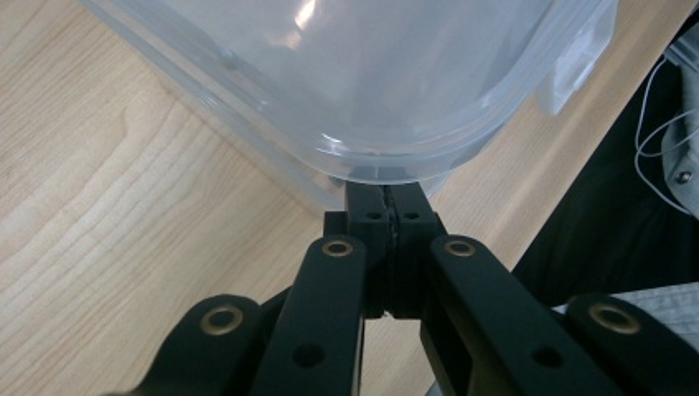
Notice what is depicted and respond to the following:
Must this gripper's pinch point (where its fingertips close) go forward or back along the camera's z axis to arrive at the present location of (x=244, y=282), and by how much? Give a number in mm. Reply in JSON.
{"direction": "forward", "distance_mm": 103}

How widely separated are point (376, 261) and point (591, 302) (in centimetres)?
4.4

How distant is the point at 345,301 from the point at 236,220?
17.3 cm

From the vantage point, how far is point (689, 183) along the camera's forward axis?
0.272 meters

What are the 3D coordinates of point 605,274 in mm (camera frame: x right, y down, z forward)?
(205, 61, 284)

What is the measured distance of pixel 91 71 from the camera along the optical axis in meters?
0.223

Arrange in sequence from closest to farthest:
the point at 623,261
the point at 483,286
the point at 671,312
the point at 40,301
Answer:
the point at 483,286
the point at 40,301
the point at 671,312
the point at 623,261

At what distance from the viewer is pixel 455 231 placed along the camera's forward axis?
0.238 m

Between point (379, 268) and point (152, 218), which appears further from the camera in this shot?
point (152, 218)

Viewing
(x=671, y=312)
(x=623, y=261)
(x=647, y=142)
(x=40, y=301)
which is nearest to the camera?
(x=40, y=301)

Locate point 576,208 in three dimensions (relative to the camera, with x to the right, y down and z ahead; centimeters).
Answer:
(20.4, 0.9, 32.0)

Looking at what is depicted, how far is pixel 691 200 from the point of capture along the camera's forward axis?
267 mm

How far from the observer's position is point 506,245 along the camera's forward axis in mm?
241

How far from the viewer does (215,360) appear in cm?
5.1

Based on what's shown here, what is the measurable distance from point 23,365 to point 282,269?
0.148m

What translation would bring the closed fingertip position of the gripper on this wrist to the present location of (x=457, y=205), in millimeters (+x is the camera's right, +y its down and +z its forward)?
(63, -3, 127)

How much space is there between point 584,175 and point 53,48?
419 mm

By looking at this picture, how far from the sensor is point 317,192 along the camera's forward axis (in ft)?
0.753

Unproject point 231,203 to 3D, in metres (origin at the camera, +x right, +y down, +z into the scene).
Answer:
(-0.073, 0.003, 0.222)

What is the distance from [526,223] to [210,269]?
0.687 ft

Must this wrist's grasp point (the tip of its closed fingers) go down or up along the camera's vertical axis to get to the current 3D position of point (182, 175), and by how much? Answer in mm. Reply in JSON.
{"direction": "up", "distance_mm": 21}

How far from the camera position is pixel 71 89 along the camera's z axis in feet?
0.723

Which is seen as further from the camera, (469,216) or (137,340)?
(469,216)

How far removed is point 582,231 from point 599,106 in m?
0.109

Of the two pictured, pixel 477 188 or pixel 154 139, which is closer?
pixel 154 139

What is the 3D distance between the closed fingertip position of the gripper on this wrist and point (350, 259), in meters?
0.040

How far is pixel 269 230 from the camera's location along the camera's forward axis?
223 millimetres
